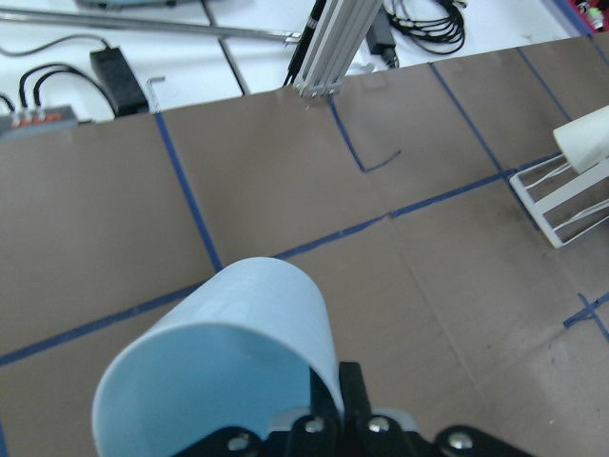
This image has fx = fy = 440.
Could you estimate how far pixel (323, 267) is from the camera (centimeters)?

roughly 55.4 centimeters

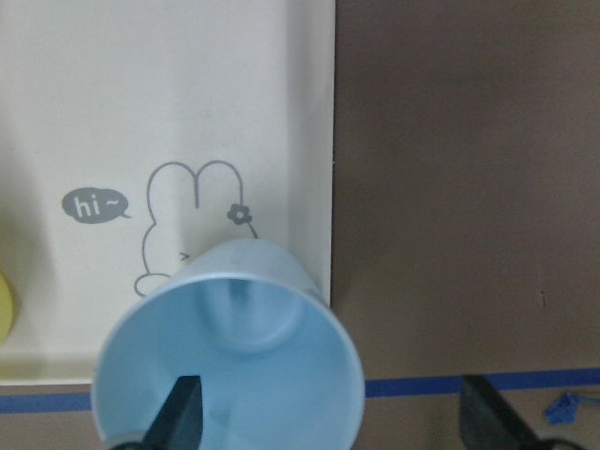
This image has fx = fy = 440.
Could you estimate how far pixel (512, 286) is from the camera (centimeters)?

roughly 21.4 centimeters

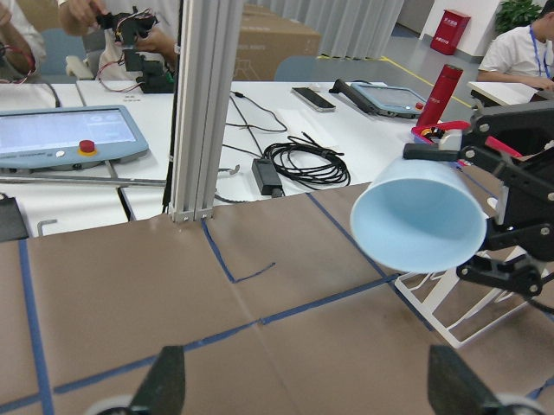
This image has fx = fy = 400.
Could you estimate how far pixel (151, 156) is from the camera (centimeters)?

roughly 89.8 centimeters

